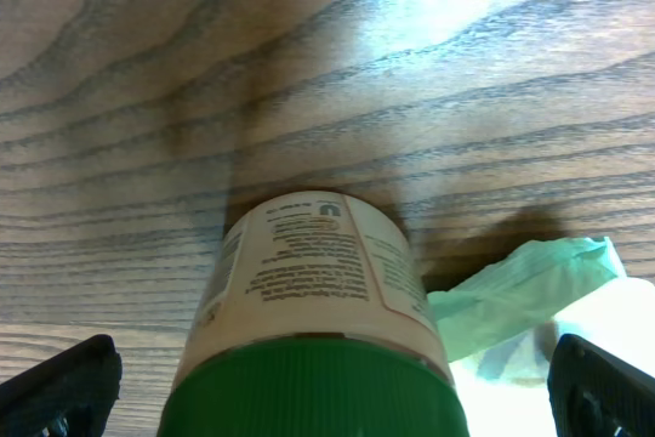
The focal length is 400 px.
1. Fingertips to the green-lidded jar at (315, 359): how far?
3 centimetres
2. Hey, is the green cap within 8 centimetres of your fingertips right now? True or false?
true
